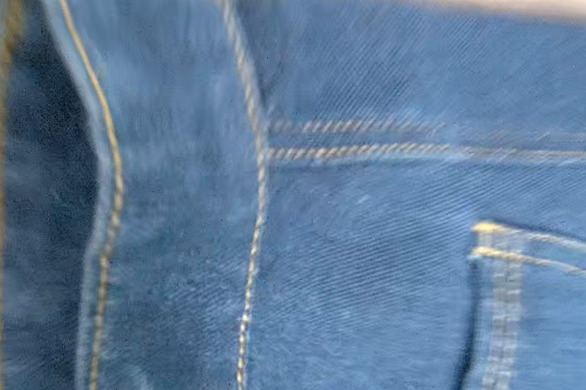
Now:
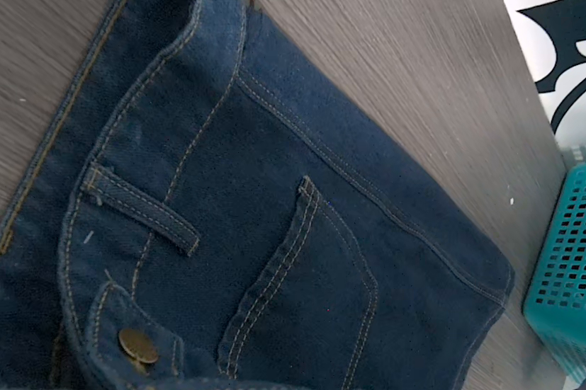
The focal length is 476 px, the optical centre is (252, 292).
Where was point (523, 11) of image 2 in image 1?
out of view
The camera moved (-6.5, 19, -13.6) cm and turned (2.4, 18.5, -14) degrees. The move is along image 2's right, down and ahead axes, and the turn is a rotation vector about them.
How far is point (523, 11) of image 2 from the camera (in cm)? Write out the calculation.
Match in image 1: out of view, so can't triangulate
Depth by eye ≈ 46.4 cm
